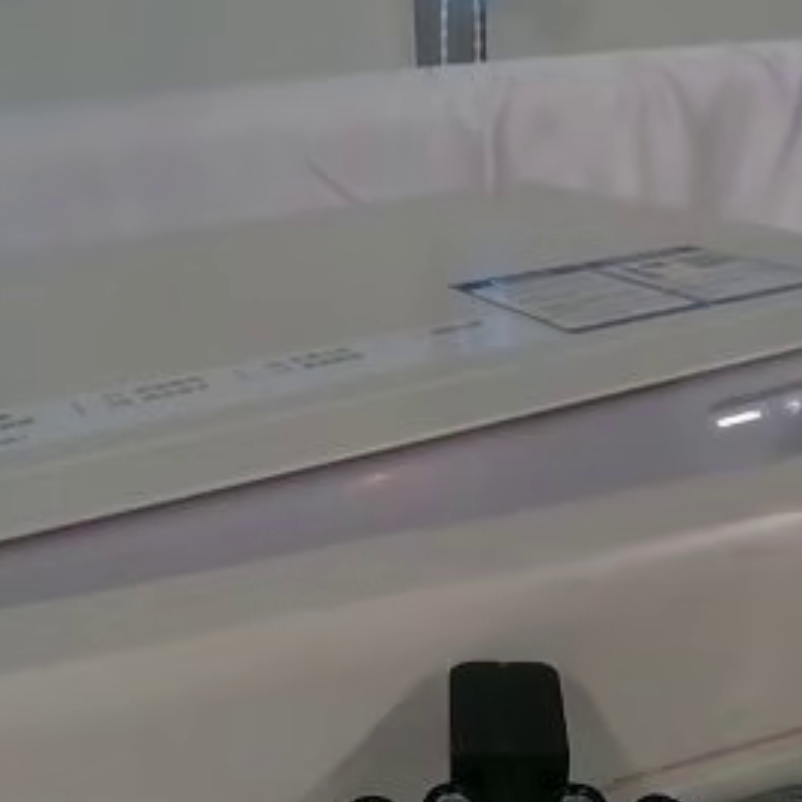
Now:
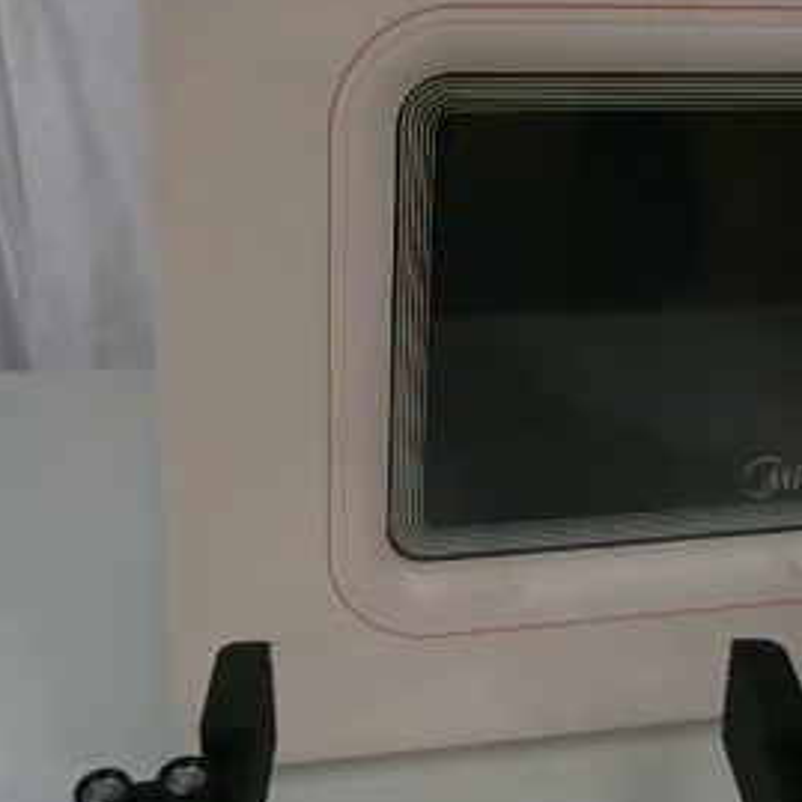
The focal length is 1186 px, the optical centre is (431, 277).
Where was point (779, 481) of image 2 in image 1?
out of view
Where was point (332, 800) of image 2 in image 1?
out of view
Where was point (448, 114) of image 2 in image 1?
out of view
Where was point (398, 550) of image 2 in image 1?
out of view
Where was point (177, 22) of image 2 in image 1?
out of view
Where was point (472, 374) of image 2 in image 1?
out of view
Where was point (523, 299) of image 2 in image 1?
out of view
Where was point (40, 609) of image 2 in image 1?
out of view
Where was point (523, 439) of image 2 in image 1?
out of view
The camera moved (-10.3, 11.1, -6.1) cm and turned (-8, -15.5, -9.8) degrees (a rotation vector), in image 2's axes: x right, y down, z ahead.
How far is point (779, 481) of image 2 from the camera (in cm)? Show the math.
Same point in image 1: out of view, so can't triangulate
Estimated depth ≈ 31.5 cm
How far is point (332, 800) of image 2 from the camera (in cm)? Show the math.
Same point in image 1: out of view, so can't triangulate
Estimated depth ≈ 32.2 cm
